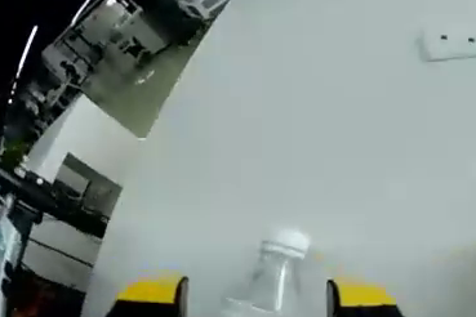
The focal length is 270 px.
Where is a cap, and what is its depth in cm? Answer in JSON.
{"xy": [285, 241], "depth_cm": 16.9}
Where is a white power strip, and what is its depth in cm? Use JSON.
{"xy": [454, 43], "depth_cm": 21.3}
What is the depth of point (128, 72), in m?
4.192
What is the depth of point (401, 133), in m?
0.206
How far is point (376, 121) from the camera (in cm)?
22.7
